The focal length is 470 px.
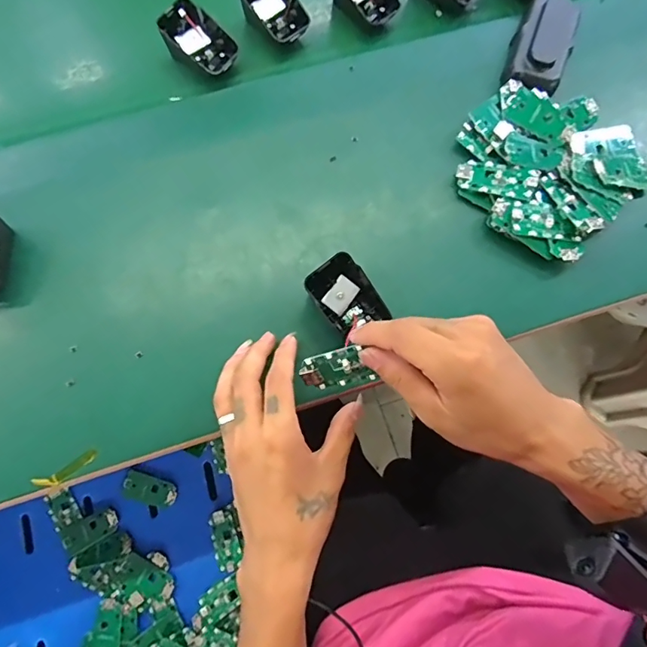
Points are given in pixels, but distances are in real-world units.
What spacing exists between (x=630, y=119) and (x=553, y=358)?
30.61 inches

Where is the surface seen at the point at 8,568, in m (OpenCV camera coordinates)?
(-0.360, 0.278, 0.526)

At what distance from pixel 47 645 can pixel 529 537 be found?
22.20 inches

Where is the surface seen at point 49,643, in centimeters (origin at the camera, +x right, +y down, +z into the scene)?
(-30.5, 35.4, 51.6)

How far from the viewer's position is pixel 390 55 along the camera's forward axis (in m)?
0.453

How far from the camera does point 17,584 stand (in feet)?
1.716

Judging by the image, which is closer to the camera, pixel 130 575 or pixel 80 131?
pixel 80 131

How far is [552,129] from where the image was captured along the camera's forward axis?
424 millimetres

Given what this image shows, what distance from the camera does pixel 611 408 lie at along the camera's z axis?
1.075 metres

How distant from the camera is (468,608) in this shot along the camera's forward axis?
45.3cm

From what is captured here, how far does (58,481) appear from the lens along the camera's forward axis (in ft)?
1.116

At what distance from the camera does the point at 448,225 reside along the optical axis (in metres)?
0.410

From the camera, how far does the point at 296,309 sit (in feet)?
1.245

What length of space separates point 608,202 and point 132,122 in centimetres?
42.9

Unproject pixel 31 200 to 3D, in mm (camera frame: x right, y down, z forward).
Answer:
(-251, -106, 389)

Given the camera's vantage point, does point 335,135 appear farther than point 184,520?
No

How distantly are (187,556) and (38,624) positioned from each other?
177 millimetres

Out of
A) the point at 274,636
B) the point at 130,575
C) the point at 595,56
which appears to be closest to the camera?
the point at 274,636

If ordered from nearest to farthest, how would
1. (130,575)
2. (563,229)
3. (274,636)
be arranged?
(274,636), (563,229), (130,575)

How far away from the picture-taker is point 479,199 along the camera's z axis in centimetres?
40.8

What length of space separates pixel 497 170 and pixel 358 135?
0.125 meters

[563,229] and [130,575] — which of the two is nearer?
[563,229]

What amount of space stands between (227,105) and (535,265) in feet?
1.034
